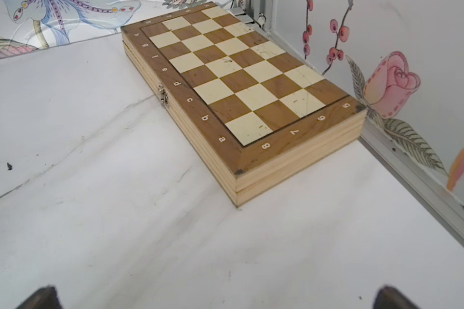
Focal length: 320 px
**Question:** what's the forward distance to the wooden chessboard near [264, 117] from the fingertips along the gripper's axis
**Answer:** 15.6 cm

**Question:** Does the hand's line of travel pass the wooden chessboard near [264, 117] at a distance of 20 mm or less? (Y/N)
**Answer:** N

